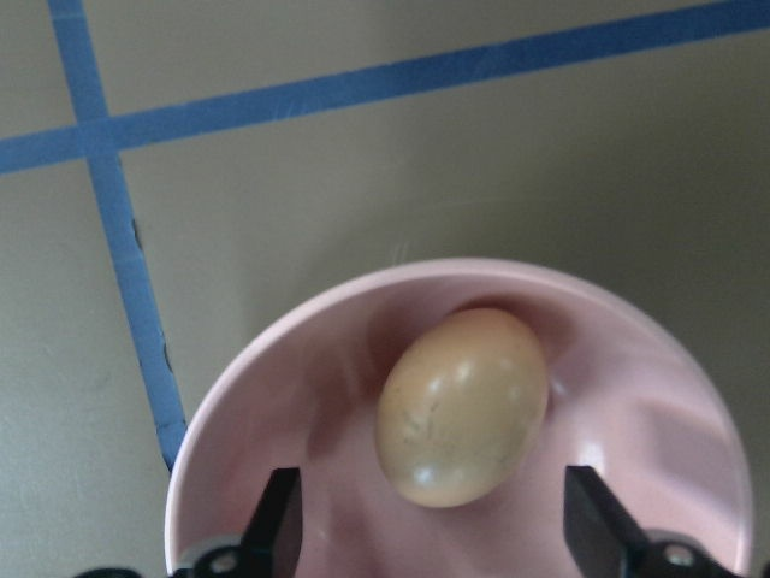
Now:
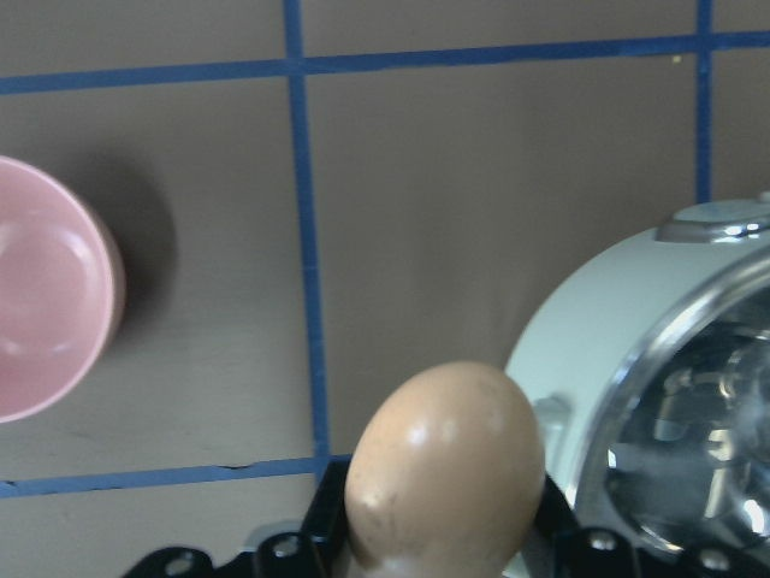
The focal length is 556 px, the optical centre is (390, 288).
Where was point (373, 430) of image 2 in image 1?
moved
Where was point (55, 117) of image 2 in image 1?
[386, 142]
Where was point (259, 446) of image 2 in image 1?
out of view
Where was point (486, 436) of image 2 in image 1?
moved
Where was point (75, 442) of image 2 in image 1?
out of view
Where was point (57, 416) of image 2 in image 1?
out of view
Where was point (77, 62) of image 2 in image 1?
[421, 29]
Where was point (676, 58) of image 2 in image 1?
out of view
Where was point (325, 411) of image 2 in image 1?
out of view
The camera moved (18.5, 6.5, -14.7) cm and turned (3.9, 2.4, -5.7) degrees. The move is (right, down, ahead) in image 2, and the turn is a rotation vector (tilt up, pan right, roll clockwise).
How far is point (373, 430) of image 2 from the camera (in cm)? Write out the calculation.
Same point in image 1: it moved, so can't triangulate
Depth ≈ 13.9 cm
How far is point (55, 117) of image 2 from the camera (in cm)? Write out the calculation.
Same point in image 1: (386, 142)
Lens distortion: small
Corrected for the turn = (386, 142) rotated by (-3.9, -2.4, 5.7) degrees = (375, 181)
Shift in x = 375 − 55 = 320 px
Pixels from centre = 375 − 390 = -15 px
Depth = (focal length × move right − pixels from centre × move ahead) ÷ shift = (556 × 18.5 − (-15) × (-14.7)) ÷ 320 = (10286 − 220.5) ÷ 320 = 10065.5 ÷ 320 = 31.5 cm
